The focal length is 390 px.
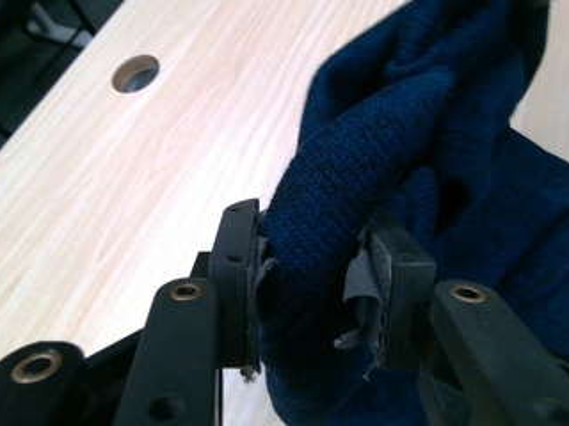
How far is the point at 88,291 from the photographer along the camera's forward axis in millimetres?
271

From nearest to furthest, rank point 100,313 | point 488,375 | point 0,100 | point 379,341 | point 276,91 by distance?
1. point 488,375
2. point 379,341
3. point 100,313
4. point 276,91
5. point 0,100

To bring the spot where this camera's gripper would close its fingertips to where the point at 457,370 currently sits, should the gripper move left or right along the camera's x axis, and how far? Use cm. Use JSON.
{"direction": "right", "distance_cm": 2.1}

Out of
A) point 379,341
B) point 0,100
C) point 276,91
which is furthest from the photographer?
point 0,100

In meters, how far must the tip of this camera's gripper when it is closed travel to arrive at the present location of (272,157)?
0.189

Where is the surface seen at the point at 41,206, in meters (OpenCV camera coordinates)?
(-0.204, -0.005, 0.315)

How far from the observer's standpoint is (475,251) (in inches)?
8.51

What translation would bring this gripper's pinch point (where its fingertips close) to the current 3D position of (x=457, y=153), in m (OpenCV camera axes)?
(0.054, -0.028, 0.020)

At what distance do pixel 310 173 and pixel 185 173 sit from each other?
0.230 metres

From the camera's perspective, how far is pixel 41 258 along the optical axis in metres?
0.291

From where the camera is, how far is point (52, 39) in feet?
5.159

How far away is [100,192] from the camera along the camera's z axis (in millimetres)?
311

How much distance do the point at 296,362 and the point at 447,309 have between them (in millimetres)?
49

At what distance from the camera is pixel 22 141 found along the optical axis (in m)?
0.357

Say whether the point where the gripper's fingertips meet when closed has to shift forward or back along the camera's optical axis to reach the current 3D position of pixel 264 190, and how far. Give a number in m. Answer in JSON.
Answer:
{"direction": "forward", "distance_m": 0.169}

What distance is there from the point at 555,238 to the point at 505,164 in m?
0.049

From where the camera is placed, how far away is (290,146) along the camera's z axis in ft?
0.973

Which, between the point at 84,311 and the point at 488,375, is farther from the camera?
the point at 84,311

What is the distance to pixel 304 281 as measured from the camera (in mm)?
90

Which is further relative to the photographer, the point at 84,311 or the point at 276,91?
the point at 276,91

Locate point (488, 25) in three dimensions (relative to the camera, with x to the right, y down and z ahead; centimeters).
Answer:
(6.4, -5.9, 12.2)

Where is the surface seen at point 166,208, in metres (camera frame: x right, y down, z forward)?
(-0.090, -0.003, 0.291)

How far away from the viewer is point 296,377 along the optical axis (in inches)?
4.12

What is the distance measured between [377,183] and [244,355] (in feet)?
0.157

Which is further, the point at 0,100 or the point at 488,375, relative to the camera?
the point at 0,100

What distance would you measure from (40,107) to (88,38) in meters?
1.407

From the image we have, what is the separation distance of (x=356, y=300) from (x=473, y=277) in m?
0.151
